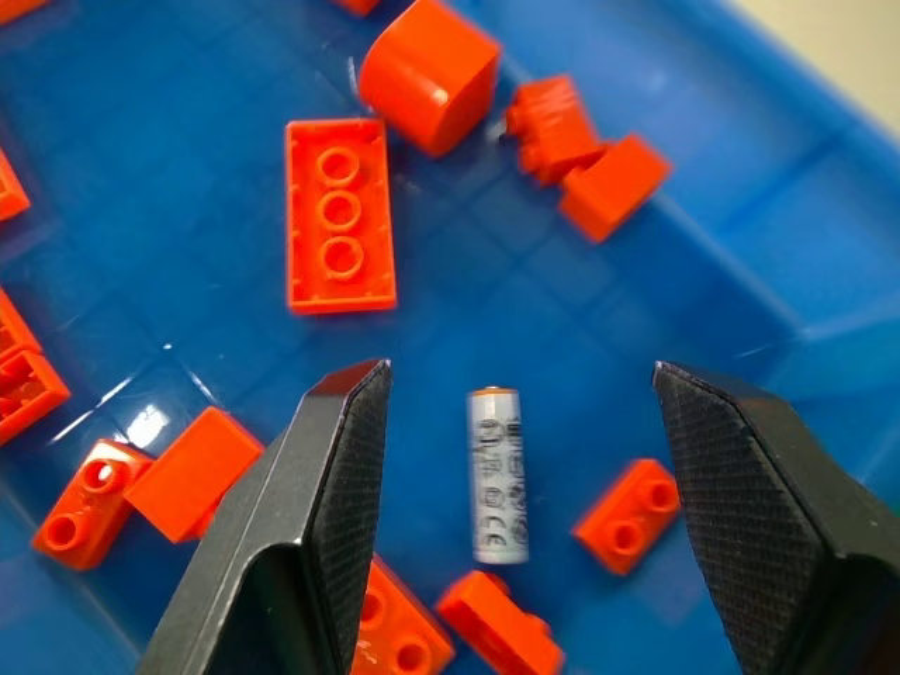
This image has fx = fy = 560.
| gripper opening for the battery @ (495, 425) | 0.014 m |
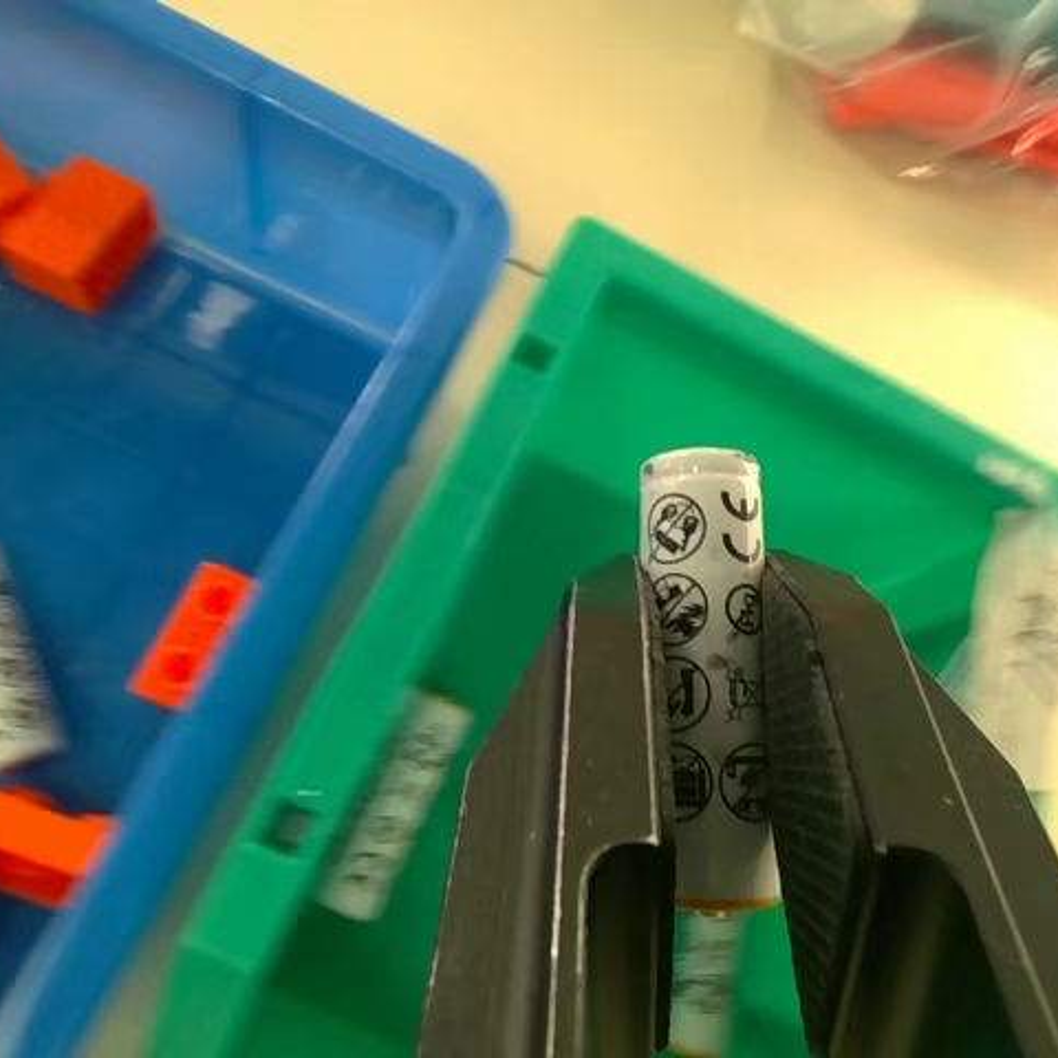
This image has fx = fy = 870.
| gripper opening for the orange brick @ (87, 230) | 0.036 m |
